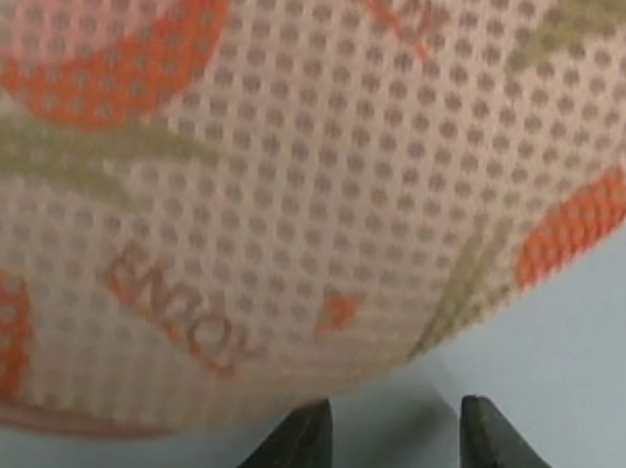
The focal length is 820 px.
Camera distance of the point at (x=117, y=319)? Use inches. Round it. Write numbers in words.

Five inches

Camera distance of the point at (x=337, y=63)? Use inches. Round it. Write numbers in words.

Five inches

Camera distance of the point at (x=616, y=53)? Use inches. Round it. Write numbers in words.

Five inches

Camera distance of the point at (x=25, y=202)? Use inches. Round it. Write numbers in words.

Five inches

